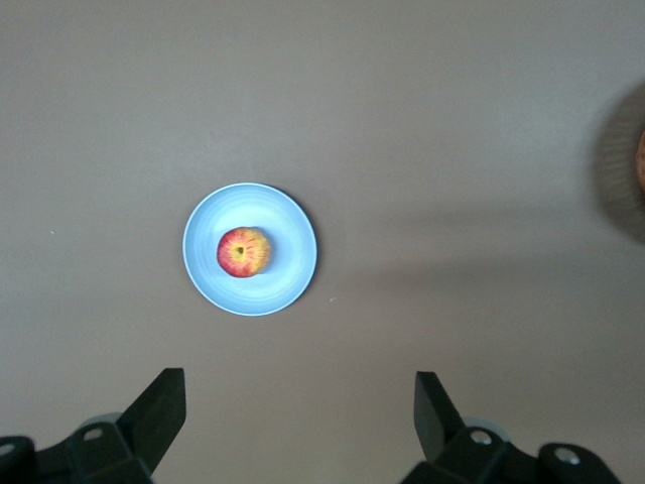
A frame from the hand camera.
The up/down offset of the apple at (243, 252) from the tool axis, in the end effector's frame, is 21 mm up.
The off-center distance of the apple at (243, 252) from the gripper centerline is 104 mm left.
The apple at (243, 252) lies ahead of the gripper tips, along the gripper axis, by 378 mm.
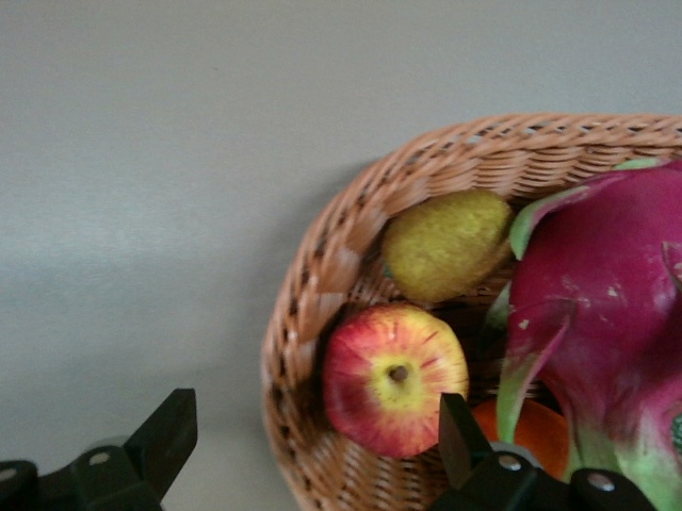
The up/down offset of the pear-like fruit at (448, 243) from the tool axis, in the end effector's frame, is 68 mm up.
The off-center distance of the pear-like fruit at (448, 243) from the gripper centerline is 57 mm right.
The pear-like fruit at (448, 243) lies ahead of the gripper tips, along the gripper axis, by 28 mm.
